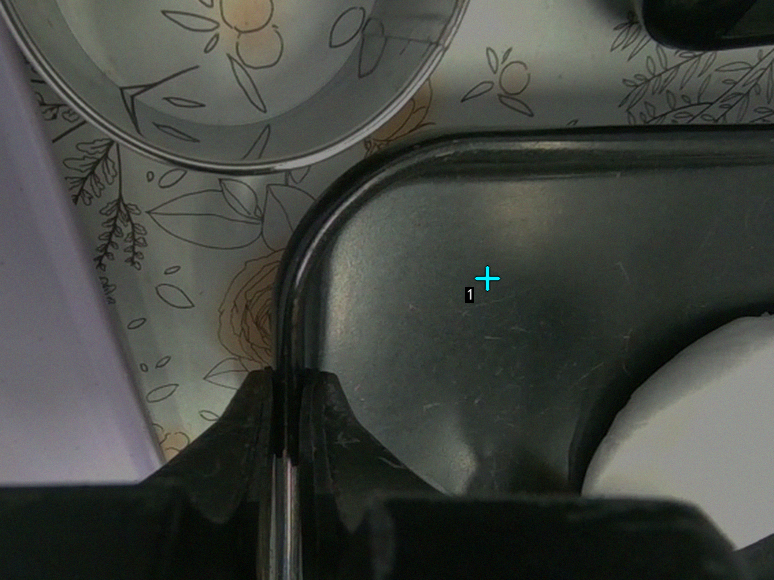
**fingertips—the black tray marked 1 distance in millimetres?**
58 mm

